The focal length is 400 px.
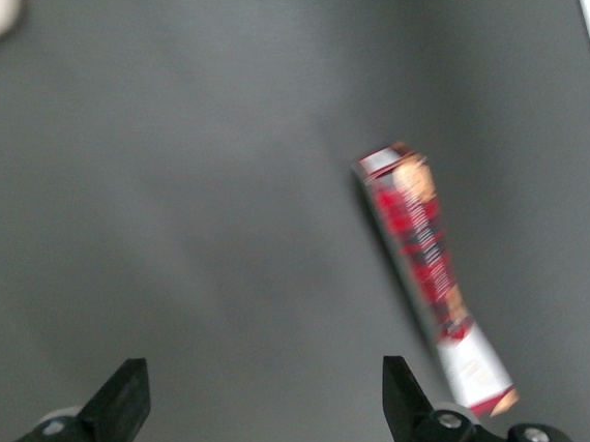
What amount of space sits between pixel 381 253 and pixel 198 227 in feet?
0.570

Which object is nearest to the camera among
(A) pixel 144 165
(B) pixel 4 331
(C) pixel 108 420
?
(C) pixel 108 420

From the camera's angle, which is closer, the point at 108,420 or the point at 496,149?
the point at 108,420

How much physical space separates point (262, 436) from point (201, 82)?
370 millimetres

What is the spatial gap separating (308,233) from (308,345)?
119mm

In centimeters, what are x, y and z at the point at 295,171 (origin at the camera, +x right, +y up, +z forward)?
(0.0, 4.4, 36.1)

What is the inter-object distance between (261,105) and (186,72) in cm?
6.7

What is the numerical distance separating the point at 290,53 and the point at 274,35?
1.9 cm

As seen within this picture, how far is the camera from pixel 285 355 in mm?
410

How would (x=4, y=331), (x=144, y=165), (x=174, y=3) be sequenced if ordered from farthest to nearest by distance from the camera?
(x=4, y=331), (x=144, y=165), (x=174, y=3)

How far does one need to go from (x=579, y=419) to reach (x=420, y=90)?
38.7 cm

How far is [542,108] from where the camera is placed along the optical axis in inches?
13.60

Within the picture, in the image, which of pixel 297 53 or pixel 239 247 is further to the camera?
pixel 239 247

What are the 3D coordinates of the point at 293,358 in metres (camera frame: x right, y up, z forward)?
(-0.002, -0.142, 0.411)

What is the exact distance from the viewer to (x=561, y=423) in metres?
0.425

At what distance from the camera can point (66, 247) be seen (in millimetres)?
375

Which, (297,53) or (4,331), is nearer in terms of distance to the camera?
(297,53)

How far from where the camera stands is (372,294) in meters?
0.391

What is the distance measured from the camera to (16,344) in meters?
0.400

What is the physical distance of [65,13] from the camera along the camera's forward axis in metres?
0.325

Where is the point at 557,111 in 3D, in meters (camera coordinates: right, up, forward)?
(0.225, 0.094, 0.346)

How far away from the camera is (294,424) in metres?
0.432

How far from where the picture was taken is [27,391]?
16.35 inches
